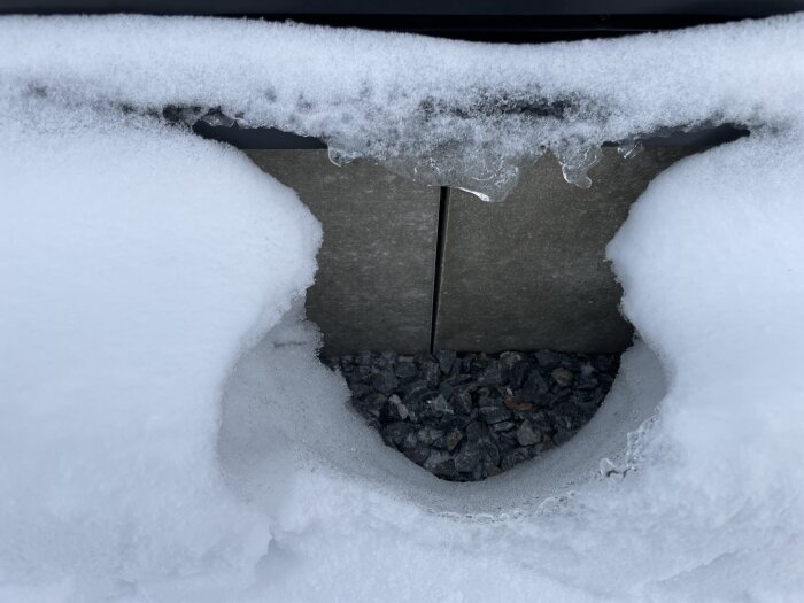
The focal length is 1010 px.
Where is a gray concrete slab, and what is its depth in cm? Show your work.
Location: (541, 260)
Edge pixels: (438, 347), (688, 147)
Apparent size = √((688 − 438)² + (347 − 147)²) = 320 px
Physical size ≈ 29.0 cm
Depth = focal length × physical size / apparent size = 1010 × 29.0 / 320 = 91.5 cm
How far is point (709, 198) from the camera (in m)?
0.79
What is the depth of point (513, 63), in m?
0.75
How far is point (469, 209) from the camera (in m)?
0.86
